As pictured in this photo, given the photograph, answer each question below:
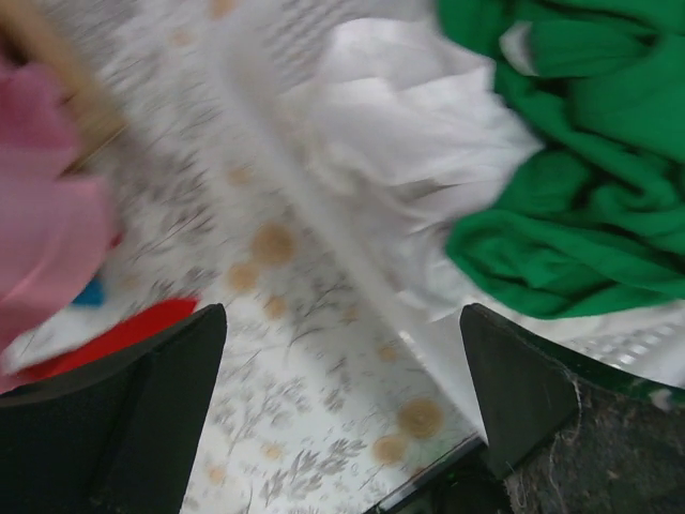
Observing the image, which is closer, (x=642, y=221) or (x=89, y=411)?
(x=89, y=411)

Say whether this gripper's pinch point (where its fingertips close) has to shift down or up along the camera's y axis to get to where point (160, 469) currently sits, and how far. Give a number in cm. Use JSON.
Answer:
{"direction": "down", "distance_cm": 3.3}

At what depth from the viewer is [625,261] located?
0.233m

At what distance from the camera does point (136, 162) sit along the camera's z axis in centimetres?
37.3

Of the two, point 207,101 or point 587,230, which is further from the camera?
point 207,101

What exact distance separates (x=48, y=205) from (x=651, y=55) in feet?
0.971

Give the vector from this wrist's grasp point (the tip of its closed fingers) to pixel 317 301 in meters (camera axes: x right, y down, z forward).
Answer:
(-0.025, 0.016, 0.223)

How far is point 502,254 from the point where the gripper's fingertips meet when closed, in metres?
0.147

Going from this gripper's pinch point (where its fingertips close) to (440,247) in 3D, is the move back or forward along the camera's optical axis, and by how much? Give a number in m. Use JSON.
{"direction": "forward", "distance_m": 0.134}

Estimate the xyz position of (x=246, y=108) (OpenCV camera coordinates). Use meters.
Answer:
(-0.064, -0.098, 0.267)

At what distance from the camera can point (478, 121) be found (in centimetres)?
27.9

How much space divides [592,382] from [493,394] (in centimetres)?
4.9

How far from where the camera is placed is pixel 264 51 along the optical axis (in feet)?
0.996

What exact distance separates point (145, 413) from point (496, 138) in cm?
26.1

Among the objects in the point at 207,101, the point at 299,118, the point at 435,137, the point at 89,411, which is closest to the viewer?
the point at 89,411

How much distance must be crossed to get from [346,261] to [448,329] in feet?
0.276

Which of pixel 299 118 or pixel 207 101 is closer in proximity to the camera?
pixel 299 118

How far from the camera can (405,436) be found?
0.376 metres

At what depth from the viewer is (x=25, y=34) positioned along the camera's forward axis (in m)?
0.316

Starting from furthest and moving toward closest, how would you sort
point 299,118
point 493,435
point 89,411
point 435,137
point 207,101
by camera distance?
point 207,101 → point 299,118 → point 435,137 → point 493,435 → point 89,411

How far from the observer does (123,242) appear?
37.7cm

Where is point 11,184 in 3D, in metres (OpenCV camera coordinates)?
(-0.121, -0.028, 0.150)

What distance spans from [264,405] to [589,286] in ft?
0.918

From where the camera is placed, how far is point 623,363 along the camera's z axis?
0.874ft

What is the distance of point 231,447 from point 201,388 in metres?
0.291

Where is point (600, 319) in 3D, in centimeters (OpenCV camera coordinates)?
(17.2, 3.9, 28.1)

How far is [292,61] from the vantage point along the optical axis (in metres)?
0.328
